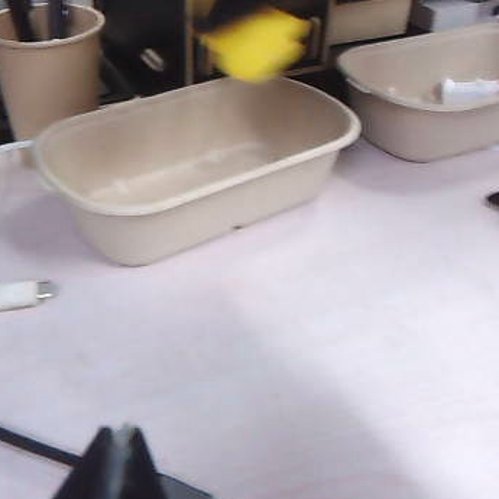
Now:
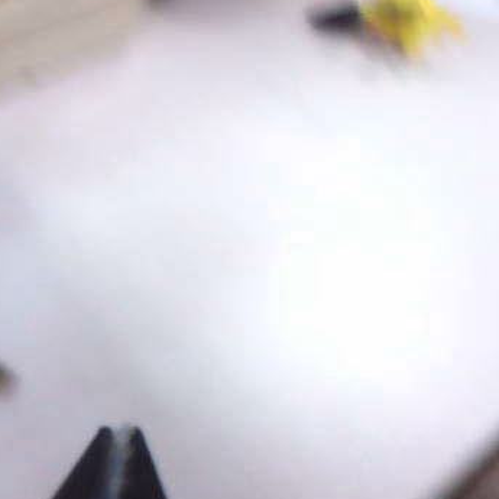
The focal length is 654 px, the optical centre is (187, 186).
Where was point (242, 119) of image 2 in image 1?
[426, 286]
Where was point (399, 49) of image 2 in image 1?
out of view
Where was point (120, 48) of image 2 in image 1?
[310, 207]
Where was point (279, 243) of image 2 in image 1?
[469, 415]
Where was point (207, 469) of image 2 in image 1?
out of view
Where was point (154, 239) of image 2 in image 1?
[348, 392]
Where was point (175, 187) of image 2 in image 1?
[366, 345]
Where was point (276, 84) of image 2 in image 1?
[459, 256]
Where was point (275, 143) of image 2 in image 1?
[460, 315]
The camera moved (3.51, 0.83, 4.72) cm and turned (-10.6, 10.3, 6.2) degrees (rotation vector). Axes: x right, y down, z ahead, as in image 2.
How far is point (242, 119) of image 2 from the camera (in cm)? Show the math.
Same point in image 1: (426, 286)
Lens distortion: small
Corrected for the turn = (426, 286) rotated by (10.6, -10.3, -6.2) degrees = (301, 144)
Shift in x = 301 − 242 = 59 px
Pixels from centre = 301 − 187 = 114 px
Depth = (focal length × move right − pixels from centre × move ahead) ÷ shift = (654 × 3.51 − 114 × 4.72) ÷ 59 = (2295.54 − 538.08) ÷ 59 = 1757.46 ÷ 59 = 29.8 cm
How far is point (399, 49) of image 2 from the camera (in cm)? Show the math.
Same point in image 1: out of view, so can't triangulate
Depth ≈ 35.1 cm
